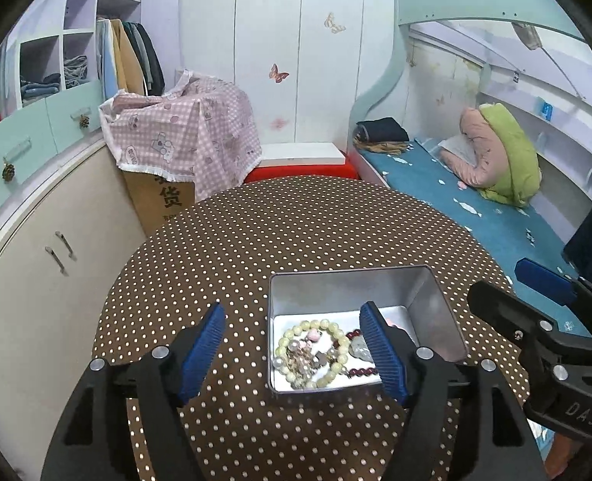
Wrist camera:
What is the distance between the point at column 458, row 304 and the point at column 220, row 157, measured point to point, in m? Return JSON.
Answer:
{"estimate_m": 0.939}
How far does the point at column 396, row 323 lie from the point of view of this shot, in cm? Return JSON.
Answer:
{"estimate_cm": 22.2}
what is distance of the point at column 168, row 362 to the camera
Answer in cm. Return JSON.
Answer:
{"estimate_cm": 6.5}
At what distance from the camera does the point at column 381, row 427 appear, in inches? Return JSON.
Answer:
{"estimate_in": 5.7}
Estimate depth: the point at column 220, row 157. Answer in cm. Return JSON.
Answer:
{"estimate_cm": 90.2}
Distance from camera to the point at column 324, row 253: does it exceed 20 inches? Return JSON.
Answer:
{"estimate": false}
